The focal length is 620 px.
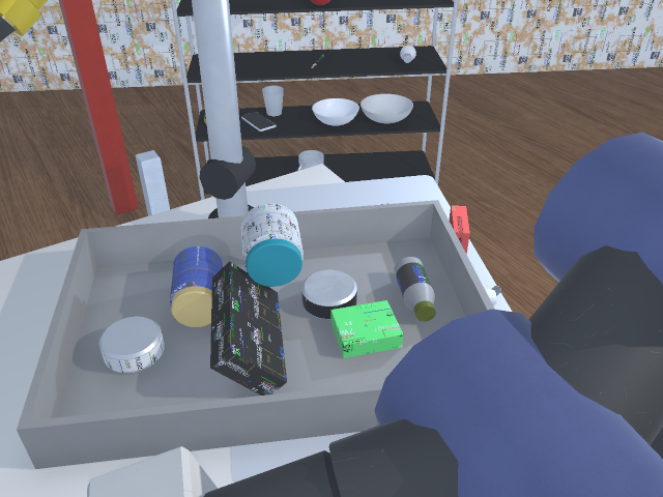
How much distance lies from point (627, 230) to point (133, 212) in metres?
2.476

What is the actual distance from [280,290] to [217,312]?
0.171 meters

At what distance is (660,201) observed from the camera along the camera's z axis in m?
0.264

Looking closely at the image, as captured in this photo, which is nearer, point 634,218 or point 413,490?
point 413,490

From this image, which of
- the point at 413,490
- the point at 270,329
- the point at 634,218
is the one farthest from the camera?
the point at 270,329

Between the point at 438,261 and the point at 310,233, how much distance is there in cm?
22.3

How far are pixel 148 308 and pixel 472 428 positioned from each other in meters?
0.816

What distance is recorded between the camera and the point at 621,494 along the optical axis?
19.5 centimetres

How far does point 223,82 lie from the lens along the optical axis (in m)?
0.945

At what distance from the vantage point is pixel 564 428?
0.215 metres

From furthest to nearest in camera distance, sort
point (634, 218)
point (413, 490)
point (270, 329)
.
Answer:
point (270, 329)
point (634, 218)
point (413, 490)

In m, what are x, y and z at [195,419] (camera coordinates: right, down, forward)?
(-0.160, 0.201, 0.729)

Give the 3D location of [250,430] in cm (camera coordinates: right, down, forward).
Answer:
(-9.9, 22.0, 75.3)

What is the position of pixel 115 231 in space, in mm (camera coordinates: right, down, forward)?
(-353, -28, 1014)

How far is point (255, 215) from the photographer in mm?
938

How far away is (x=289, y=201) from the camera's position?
122.0 centimetres

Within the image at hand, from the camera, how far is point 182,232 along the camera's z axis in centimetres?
103.4

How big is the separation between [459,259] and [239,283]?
0.335m

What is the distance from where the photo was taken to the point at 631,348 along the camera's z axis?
0.239 m

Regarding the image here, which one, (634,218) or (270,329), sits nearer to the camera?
(634,218)

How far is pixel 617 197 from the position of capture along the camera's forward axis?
0.904ft

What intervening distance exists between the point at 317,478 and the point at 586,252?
0.509 ft
